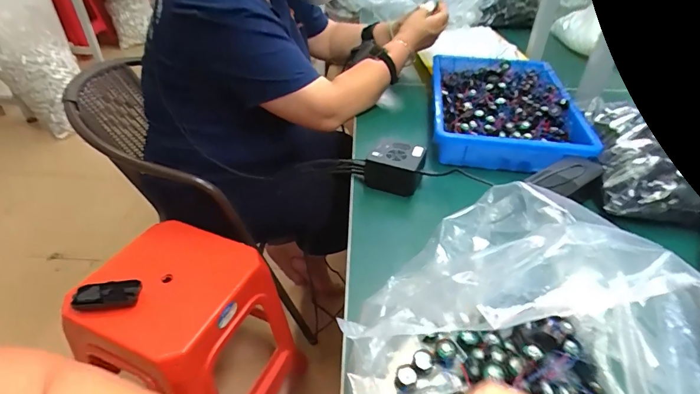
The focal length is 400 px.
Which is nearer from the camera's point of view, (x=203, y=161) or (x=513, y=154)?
(x=513, y=154)

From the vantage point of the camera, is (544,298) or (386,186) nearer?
(544,298)

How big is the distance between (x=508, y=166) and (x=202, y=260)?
65.2 centimetres

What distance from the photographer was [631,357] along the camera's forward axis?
30.5 centimetres

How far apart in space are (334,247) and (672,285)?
34.96 inches

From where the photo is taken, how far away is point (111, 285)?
78.4 cm

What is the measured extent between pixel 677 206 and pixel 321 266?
948mm

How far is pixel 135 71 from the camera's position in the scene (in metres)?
1.202

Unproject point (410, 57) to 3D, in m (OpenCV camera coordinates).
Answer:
(0.130, -0.300, 0.860)

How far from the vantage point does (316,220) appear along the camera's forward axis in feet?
3.093

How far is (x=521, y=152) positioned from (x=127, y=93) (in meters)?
1.141

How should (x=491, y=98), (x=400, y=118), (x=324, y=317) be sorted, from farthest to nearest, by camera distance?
(x=324, y=317), (x=400, y=118), (x=491, y=98)

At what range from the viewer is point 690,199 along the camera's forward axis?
51.3 centimetres

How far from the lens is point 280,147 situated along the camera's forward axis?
88.9cm

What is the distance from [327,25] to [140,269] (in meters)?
0.766

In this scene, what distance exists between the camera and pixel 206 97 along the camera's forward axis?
79.4 centimetres

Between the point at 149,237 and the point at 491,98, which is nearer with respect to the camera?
the point at 491,98

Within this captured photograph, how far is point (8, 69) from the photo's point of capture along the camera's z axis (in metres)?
2.210

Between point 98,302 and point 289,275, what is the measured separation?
0.792 m

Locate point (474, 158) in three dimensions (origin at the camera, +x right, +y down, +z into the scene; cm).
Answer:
(20.2, -6.3, 65.0)

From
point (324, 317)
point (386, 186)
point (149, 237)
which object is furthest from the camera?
point (324, 317)

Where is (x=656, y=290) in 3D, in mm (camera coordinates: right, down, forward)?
(178, 54, 233)

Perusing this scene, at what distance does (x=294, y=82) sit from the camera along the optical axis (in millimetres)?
803
